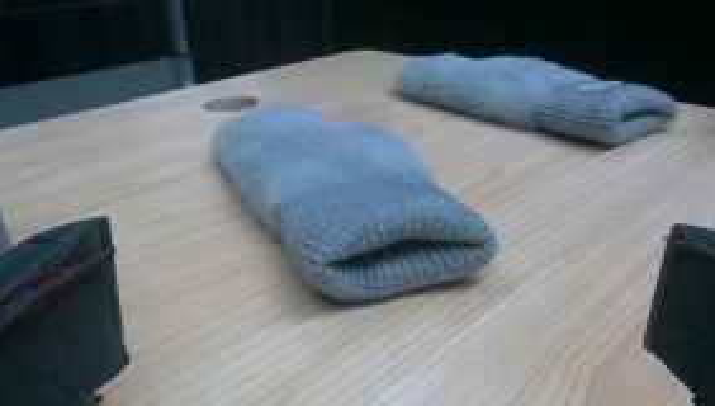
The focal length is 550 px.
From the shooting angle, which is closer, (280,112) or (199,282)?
(199,282)

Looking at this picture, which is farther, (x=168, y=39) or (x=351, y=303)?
(x=168, y=39)

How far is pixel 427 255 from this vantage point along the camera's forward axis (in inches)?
8.78

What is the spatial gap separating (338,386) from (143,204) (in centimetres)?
18.3

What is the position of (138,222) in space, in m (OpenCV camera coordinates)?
(-0.118, 0.010, 0.288)

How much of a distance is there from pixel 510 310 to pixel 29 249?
181mm

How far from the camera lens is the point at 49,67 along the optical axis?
1.369 metres

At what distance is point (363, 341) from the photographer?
19.9 cm

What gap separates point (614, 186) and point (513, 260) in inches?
4.25

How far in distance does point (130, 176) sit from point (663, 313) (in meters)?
0.321

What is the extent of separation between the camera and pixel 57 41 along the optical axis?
53.72 inches

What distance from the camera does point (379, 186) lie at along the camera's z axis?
0.236 m

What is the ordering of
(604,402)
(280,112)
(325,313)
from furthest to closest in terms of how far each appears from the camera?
(280,112) → (325,313) → (604,402)

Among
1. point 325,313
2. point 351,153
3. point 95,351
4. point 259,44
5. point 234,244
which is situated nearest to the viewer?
point 95,351

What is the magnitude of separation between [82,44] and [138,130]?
3.874ft

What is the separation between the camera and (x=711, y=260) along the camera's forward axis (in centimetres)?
8.2

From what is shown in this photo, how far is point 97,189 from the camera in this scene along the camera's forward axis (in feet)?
1.078

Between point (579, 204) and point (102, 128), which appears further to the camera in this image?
point (102, 128)

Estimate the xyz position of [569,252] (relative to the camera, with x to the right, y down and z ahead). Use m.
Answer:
(0.096, 0.023, 0.254)

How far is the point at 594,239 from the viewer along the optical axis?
0.863ft

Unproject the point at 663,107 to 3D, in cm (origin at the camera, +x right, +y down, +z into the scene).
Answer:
(21.0, -6.5, 39.0)

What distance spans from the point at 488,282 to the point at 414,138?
0.601ft

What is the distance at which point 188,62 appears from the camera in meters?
1.634
